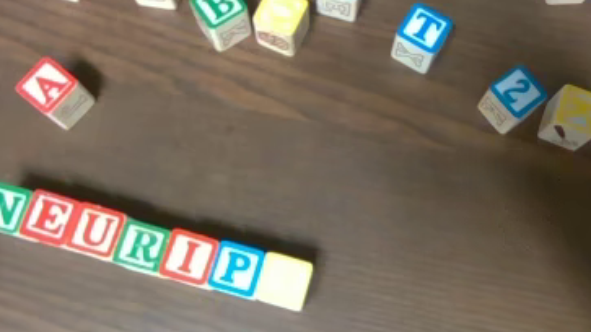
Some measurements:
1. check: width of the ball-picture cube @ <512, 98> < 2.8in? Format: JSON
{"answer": true}
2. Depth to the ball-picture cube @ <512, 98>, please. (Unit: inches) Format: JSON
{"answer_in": 14.0}
